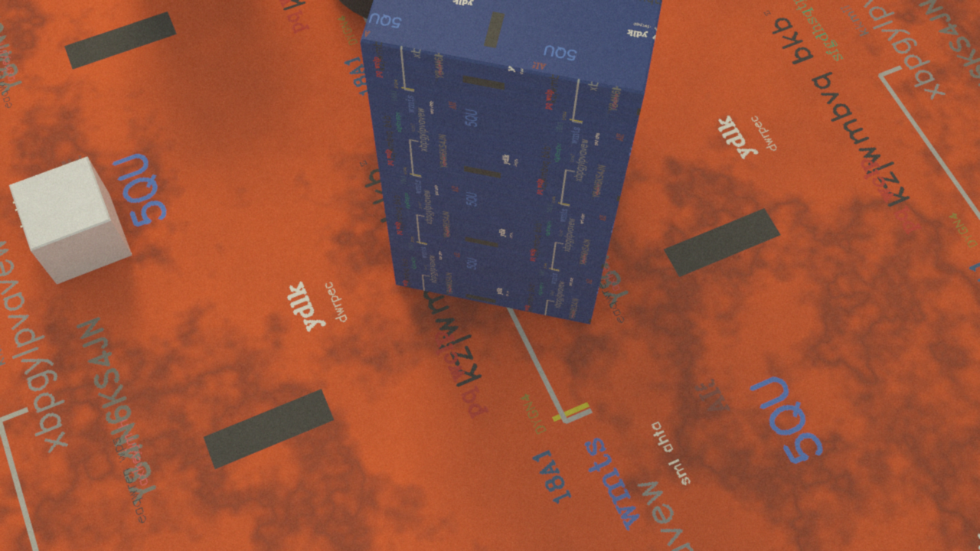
What is the Euclidean distance between the box at x=506, y=141 and the spot at x=201, y=288? No need to be exact.
roughly 20 cm
What is the Euclidean distance between the cube at x=70, y=220 and the spot at x=78, y=165? No need to be exact.
roughly 3 cm
What is the Euclidean distance between the spot at x=100, y=392 and the spot at x=596, y=229? No need to be exact.
roughly 23 cm
